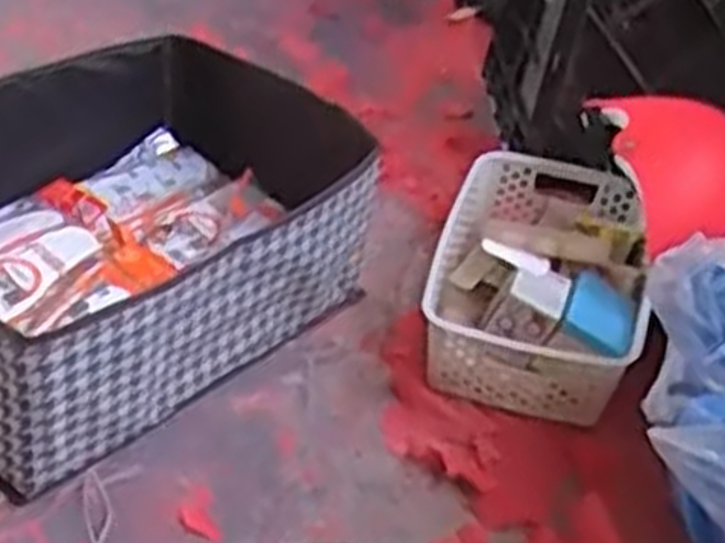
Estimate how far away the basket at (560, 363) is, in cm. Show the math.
Edges: (534, 157), (534, 418)
Actual size: about 25.3 cm
Size in pixels = 418 - 157 = 261 px
Focal length: about 1150 px
Depth = focal length * actual size / size in pixels = 1150 * 25.3 / 261 = 111.5 cm
